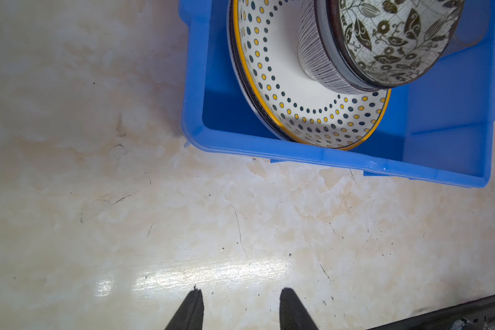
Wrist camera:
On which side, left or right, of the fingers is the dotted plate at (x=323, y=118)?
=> Right
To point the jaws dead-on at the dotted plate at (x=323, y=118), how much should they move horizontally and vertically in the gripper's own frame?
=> 10.1 centimetres to the right / 4.0 centimetres up
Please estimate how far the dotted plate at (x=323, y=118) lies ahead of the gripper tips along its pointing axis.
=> 18.7 centimetres
